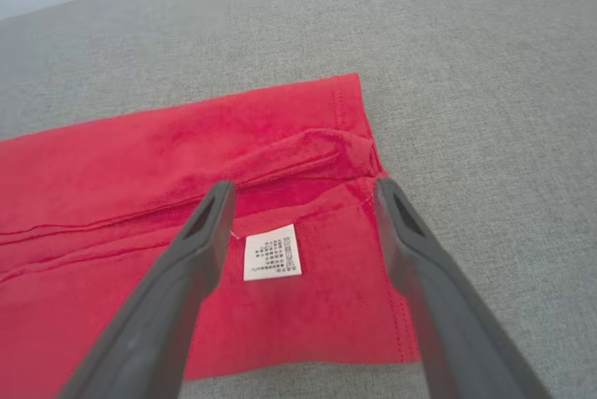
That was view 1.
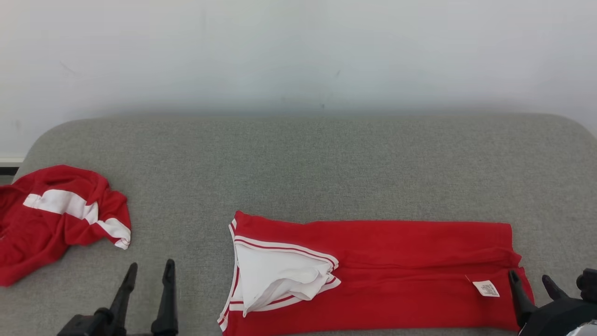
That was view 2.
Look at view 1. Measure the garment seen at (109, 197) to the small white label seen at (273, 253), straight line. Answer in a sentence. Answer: The segment joining the garment seen at (109, 197) and the small white label seen at (273, 253) has a length of 11.3 cm.
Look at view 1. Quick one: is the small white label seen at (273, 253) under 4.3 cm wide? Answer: Yes.
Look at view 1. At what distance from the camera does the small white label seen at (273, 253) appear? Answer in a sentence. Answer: The depth of the small white label seen at (273, 253) is 17.4 cm.
